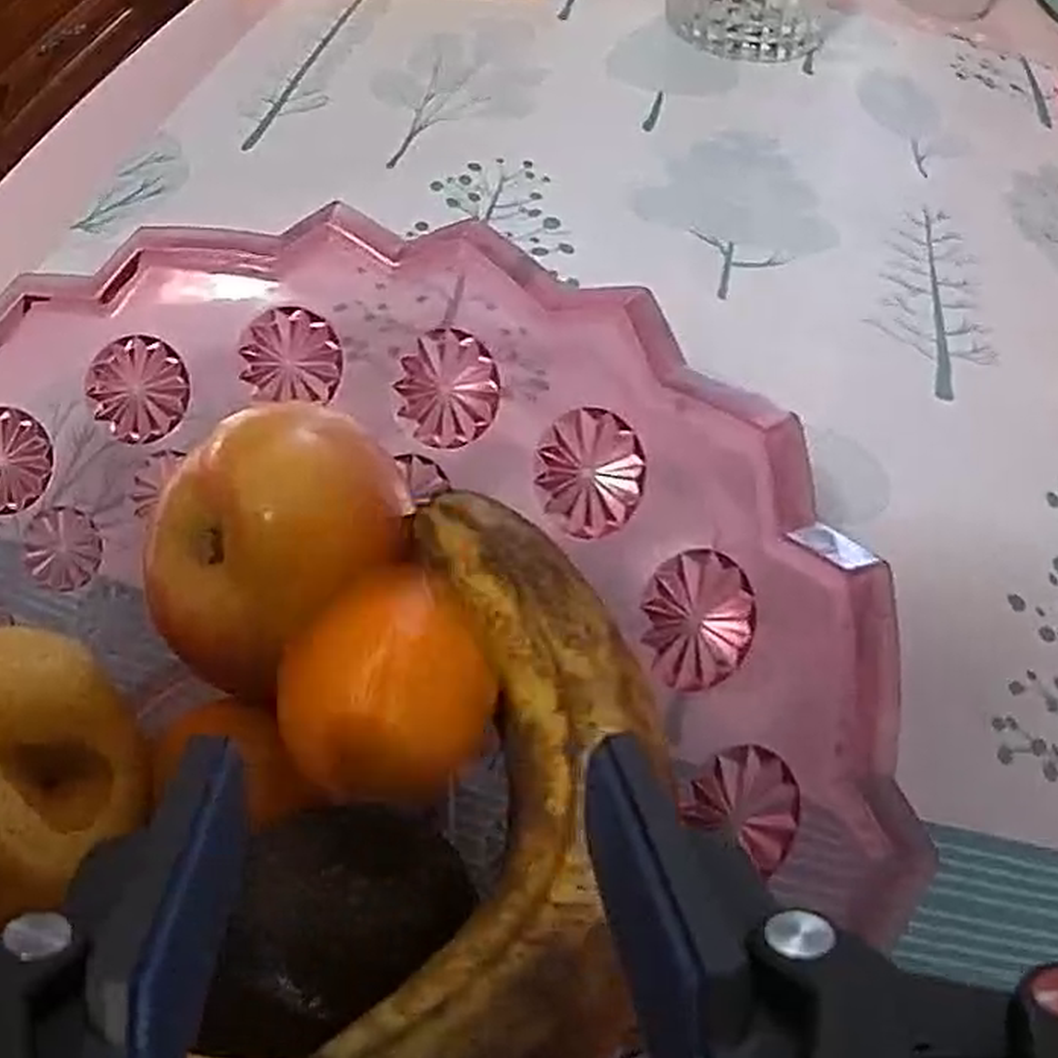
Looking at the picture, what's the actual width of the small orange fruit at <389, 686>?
4.2 centimeters.
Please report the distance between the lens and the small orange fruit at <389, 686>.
16.1 centimeters.
